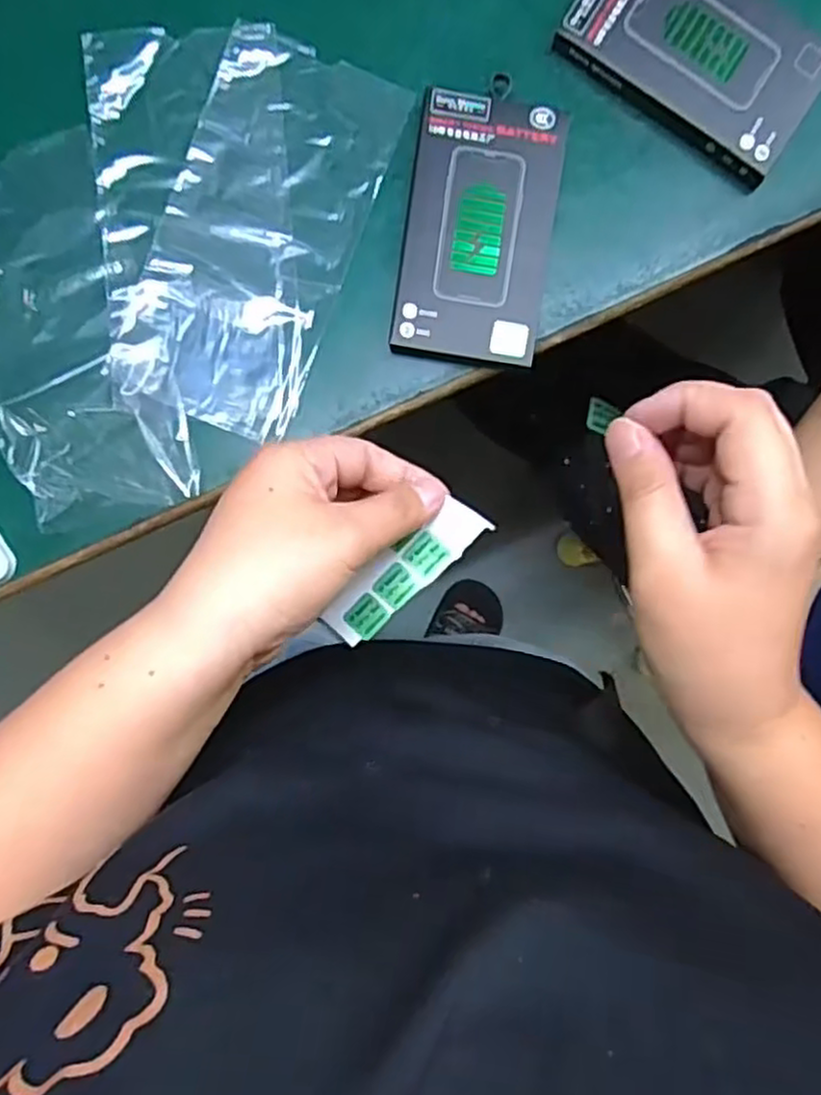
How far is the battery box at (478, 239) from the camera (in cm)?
38.6
